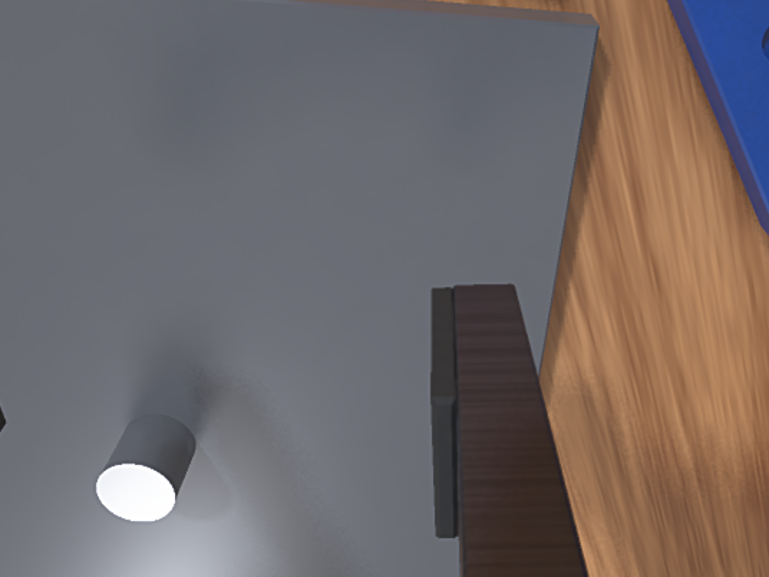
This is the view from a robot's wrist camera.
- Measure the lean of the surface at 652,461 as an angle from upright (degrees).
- 90°
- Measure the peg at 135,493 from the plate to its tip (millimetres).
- 13 millimetres
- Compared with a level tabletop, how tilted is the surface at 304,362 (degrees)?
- 0°
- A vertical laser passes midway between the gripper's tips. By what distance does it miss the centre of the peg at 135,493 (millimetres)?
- 58 millimetres
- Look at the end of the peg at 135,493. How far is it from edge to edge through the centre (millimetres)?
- 14 millimetres
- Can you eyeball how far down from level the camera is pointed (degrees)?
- 58°
